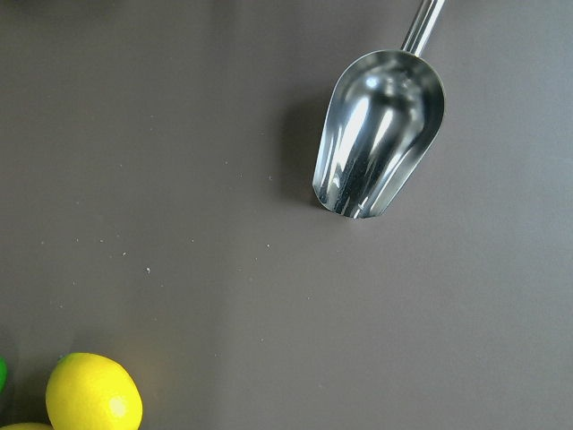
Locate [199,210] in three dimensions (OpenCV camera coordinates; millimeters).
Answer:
(-84, -3, 391)

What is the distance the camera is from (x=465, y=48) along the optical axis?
40.3 centimetres

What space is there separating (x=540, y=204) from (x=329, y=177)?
0.208 meters

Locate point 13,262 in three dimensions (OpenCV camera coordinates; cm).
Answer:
(-25.6, 4.6, 38.6)

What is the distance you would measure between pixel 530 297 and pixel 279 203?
0.837ft

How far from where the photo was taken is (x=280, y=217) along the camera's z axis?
393 millimetres

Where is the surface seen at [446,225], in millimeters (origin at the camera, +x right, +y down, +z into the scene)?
(152, 11, 395)

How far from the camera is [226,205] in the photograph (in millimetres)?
392

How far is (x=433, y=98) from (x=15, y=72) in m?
0.389

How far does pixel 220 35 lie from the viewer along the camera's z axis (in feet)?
1.310

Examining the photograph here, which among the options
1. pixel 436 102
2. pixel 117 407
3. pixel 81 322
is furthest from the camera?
pixel 81 322

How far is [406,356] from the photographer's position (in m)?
0.389

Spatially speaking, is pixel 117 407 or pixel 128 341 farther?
pixel 128 341

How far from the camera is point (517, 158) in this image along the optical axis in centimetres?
40.0

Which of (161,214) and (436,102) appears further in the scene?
(161,214)

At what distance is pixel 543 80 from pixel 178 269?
0.397 m

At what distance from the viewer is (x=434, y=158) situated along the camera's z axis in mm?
398

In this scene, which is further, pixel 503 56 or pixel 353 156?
pixel 503 56

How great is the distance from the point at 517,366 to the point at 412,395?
104 millimetres

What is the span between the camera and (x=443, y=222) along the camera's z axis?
1.298 ft

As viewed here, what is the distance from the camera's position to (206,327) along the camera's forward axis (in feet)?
1.270

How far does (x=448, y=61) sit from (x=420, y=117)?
8.3 cm

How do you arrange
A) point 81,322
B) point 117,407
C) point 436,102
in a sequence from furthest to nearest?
point 81,322 > point 436,102 > point 117,407
